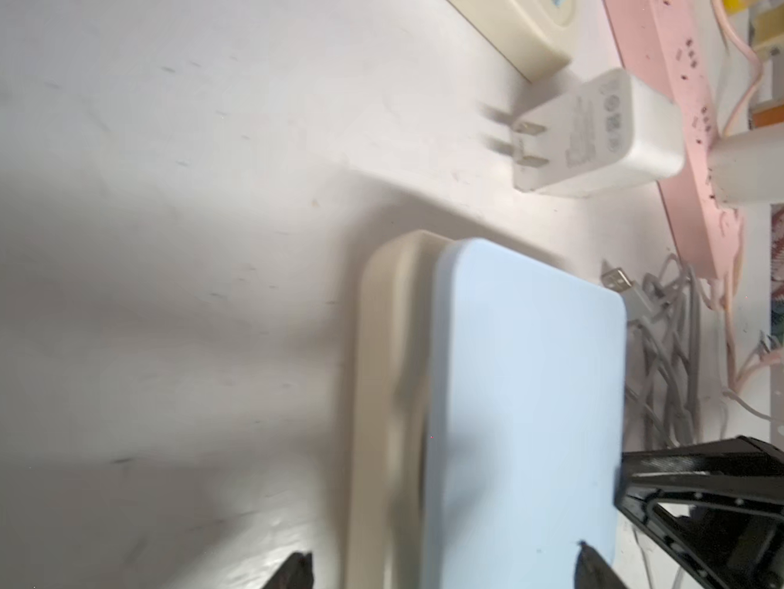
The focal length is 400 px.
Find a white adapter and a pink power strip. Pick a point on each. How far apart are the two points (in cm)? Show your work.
White adapter: at (600, 138), depth ≈ 15.1 cm
Pink power strip: at (655, 25), depth ≈ 23.0 cm
Difference across the image ≈ 11.9 cm
Depth difference = 23.0 - 15.1 = 7.9 cm
Straight-line distance = sqrt(difference across the image^2 + depth difference^2) = sqrt(11.9^2 + 7.9^2) = 14.3 cm
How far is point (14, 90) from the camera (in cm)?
7.7
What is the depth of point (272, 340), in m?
0.11
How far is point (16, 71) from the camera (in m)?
0.08
